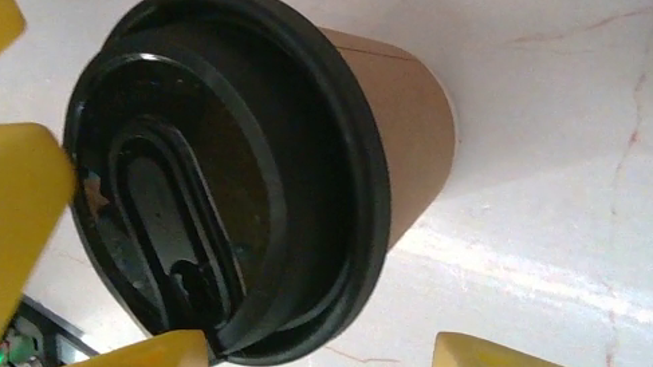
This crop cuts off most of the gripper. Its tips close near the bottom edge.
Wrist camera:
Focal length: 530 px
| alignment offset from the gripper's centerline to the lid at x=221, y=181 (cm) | left: 1.8; up: 2.6 |
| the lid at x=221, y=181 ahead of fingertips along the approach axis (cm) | 1.7 |
